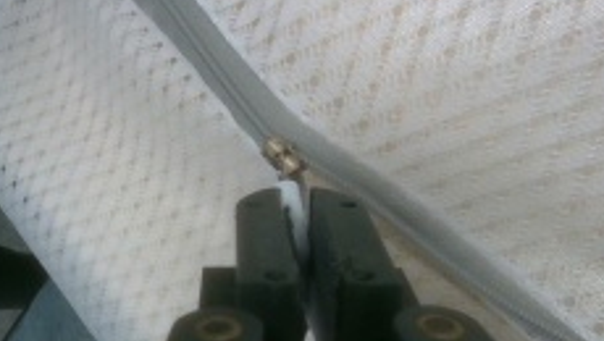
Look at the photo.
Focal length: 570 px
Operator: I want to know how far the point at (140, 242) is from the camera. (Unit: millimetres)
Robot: Around 164 mm.
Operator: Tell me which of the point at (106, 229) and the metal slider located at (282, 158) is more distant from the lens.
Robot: The point at (106, 229).
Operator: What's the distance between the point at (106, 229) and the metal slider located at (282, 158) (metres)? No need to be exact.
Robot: Around 0.07 m.
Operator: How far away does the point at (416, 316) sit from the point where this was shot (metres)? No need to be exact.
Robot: Around 0.07 m.
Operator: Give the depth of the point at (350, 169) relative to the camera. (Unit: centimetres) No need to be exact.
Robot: Around 14 cm.
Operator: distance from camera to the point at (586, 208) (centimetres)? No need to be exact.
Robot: Around 13 cm.
